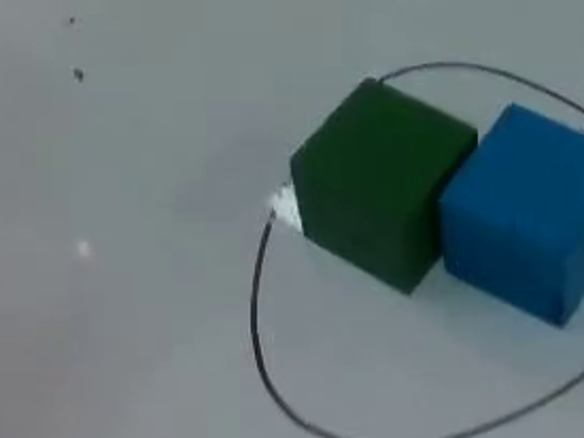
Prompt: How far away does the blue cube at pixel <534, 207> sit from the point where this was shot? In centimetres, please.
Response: The blue cube at pixel <534, 207> sits about 43.6 centimetres away.

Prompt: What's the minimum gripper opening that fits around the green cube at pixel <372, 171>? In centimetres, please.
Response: About 5.4 centimetres across.

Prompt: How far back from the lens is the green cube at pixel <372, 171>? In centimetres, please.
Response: About 45.3 centimetres from the camera.

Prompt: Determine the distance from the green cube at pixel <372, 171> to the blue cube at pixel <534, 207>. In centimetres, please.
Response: Approximately 5.8 centimetres.

